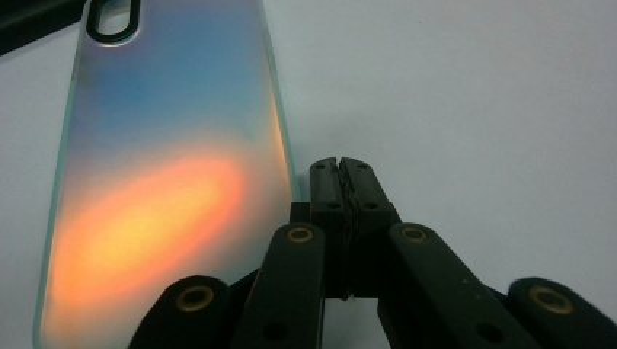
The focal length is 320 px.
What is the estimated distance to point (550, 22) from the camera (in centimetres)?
16.3

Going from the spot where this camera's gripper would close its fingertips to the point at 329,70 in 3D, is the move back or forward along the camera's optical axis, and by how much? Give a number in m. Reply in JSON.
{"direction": "forward", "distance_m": 0.023}

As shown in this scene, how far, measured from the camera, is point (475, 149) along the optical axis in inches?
4.91

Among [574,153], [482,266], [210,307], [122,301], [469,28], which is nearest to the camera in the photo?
[210,307]

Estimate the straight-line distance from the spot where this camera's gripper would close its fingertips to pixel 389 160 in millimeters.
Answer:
24

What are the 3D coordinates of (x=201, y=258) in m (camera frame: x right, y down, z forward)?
(-0.030, 0.024, 0.089)

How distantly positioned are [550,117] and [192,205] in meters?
0.150

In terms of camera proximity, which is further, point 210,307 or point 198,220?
point 198,220

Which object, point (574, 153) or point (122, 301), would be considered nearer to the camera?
point (122, 301)

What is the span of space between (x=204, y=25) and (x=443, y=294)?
13.0 cm

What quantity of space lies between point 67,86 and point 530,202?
18.1 cm

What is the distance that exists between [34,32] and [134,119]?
7.1 centimetres

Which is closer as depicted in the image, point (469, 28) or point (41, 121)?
point (41, 121)

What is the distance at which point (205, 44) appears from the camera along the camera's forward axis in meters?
0.124

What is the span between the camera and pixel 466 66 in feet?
0.472

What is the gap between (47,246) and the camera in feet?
0.315

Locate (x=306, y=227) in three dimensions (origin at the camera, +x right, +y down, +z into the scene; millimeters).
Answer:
(0, 12, 70)

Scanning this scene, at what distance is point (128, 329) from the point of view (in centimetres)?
8.0

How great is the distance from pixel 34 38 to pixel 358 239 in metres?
0.153

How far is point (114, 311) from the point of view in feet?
0.266

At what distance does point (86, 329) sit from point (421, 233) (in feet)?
0.295

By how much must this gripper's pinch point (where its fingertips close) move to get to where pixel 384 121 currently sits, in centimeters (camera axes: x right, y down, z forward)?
(2.0, -2.8, 1.4)

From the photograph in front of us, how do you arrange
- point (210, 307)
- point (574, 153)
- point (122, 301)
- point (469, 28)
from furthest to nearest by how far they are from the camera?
1. point (469, 28)
2. point (574, 153)
3. point (122, 301)
4. point (210, 307)

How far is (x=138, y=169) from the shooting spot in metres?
0.097

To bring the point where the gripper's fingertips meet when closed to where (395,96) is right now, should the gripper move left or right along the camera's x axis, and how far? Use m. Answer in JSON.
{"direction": "right", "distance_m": 0.026}

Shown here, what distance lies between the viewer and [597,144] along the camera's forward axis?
131 mm

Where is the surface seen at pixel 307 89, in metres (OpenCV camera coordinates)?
(0.000, -0.035, 0.130)
